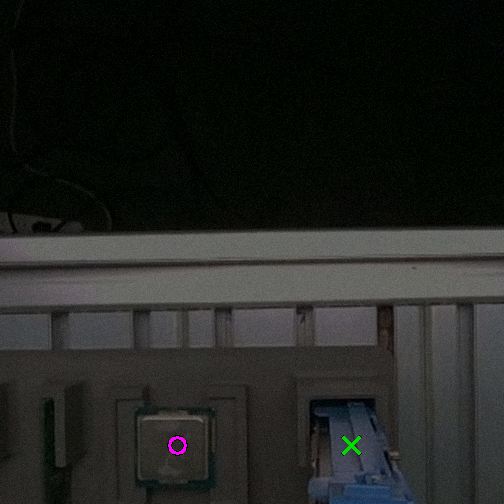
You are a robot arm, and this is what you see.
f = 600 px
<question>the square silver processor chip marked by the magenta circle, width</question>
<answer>About 3.6 cm</answer>
